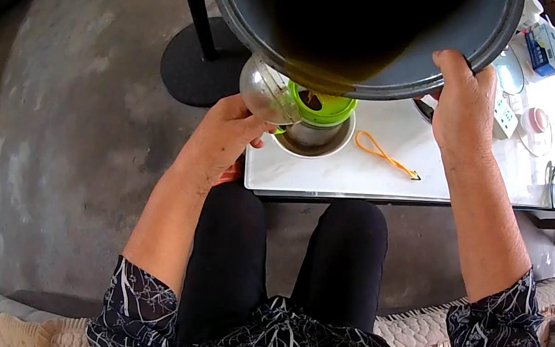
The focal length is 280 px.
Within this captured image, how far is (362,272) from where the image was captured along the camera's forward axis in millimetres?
425

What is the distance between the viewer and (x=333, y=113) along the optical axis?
29.7cm

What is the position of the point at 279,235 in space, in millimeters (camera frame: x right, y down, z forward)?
(4, 198, 899)

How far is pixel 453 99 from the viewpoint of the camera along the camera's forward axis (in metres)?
0.187

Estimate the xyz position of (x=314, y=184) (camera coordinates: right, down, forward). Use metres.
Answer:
(0.059, 0.017, 0.449)

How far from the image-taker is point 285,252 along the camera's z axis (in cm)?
89.7

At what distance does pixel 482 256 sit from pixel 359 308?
0.272 metres

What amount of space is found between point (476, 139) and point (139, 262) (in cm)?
32.7

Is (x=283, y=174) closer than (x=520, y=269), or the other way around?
(x=520, y=269)

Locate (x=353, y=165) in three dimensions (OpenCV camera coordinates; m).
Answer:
(0.125, -0.014, 0.458)

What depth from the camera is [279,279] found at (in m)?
0.892

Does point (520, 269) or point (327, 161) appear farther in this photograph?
point (327, 161)

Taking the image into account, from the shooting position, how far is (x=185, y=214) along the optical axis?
0.278 metres

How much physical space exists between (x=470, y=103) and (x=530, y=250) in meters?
1.388

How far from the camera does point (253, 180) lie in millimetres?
445

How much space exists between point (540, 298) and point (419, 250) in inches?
20.35

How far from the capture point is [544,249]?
932mm

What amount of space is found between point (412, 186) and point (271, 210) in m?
0.511

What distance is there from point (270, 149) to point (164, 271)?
256 millimetres

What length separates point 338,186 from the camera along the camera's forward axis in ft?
1.478
